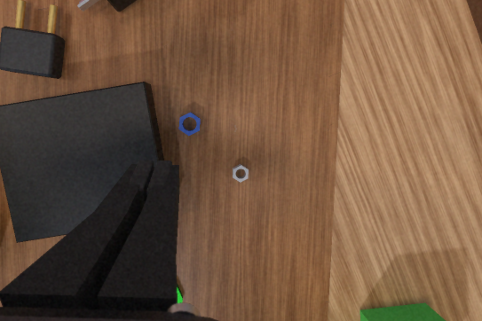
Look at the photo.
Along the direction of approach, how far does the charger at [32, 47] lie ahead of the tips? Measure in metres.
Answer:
About 0.080 metres.
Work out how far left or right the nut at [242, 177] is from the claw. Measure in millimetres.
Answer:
Should be 40 millimetres to the right.
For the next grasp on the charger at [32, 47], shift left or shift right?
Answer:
I'm going with left.
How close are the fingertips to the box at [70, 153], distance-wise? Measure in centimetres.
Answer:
8.3 centimetres.
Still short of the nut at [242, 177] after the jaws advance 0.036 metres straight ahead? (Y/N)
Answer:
Y
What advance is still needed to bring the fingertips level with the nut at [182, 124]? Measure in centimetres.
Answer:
It's 7.6 centimetres.
